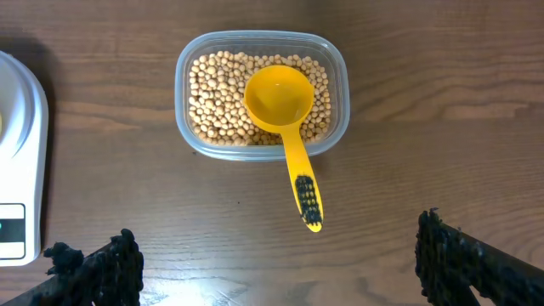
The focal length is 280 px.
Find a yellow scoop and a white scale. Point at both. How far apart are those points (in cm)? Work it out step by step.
Yellow scoop: pixel (278, 100), depth ≈ 27.1 cm
White scale: pixel (23, 102), depth ≈ 26.6 cm
Difference in the image plane ≈ 24.9 cm
Depth difference = 27.1 − 26.6 = 0.5 cm
Total distance = √(difference in the image plane² + depth difference²) = √(24.9² + 0.5²) = 24.9 cm
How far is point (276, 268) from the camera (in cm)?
30.8
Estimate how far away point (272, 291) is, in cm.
30.5
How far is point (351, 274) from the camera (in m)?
0.32
